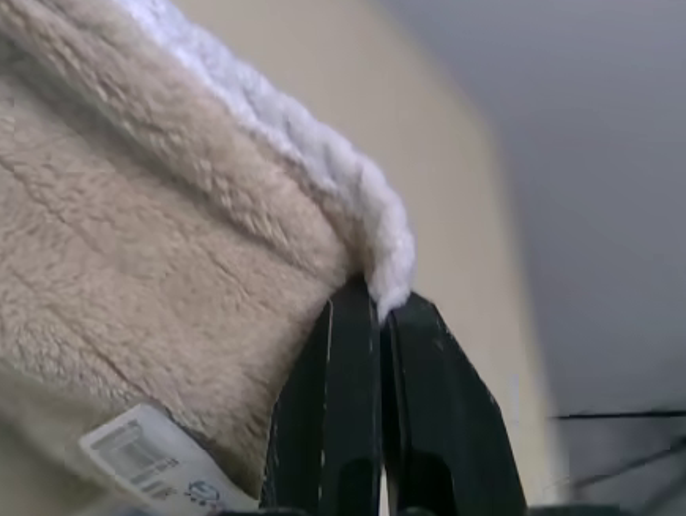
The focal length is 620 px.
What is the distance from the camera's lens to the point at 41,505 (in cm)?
19.8

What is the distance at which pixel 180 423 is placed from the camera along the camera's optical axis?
0.116 metres

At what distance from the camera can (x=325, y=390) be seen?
0.088 metres

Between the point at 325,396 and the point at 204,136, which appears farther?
the point at 204,136

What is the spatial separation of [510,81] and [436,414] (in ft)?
3.593

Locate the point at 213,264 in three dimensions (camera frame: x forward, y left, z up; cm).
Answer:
(11.6, 2.4, -0.1)

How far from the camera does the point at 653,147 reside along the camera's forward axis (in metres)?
1.152

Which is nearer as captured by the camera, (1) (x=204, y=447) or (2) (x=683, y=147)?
(1) (x=204, y=447)

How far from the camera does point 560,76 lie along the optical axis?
1072mm

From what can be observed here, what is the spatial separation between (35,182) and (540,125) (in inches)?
45.10

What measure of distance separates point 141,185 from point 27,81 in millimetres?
29

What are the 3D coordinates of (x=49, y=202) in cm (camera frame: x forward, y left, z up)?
(11.3, 5.5, 1.0)

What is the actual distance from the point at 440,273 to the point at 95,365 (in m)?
0.490

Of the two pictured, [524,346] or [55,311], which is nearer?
[55,311]

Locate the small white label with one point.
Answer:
(147, 458)

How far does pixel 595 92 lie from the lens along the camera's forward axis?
3.558 feet

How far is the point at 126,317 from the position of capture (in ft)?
0.379

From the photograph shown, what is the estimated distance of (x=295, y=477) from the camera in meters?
0.076
